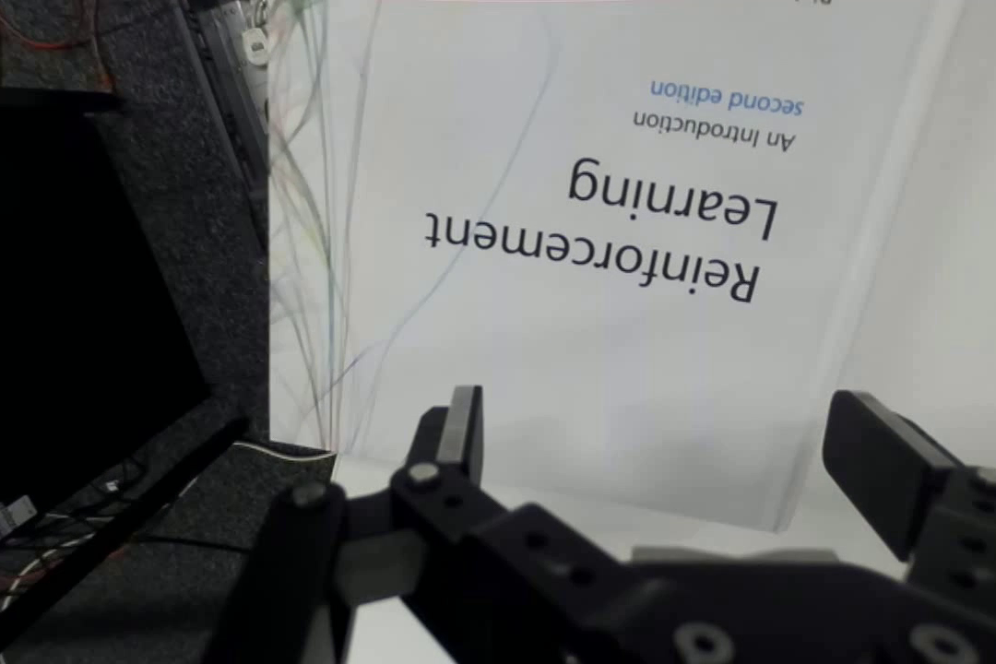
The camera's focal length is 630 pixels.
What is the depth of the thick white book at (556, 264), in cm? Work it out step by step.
Physical size: about 18.4 cm
Edge pixels: (270, 264), (874, 264)
Size in the image = 874 - 270 = 604 px
Distance = focal length * physical size / size in the image = 630 * 18.4 / 604 = 19.2 cm
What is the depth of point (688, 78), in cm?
17.2
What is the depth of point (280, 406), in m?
0.22
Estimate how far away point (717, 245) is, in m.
0.19
